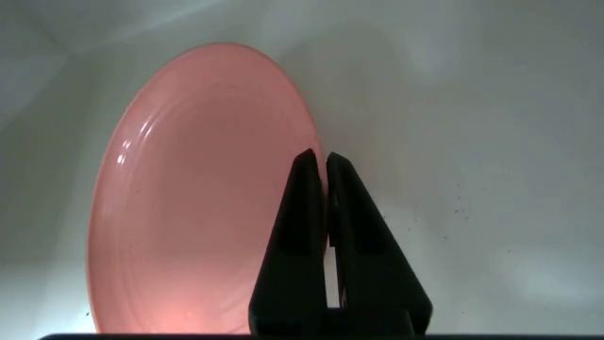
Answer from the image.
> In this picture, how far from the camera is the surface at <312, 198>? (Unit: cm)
9.7 centimetres
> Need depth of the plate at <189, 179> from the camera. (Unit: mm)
170 millimetres
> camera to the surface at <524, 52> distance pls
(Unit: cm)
14.9 centimetres
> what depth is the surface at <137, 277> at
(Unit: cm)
17.2 centimetres
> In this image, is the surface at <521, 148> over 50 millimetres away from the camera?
yes
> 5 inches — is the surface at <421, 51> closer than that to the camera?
no
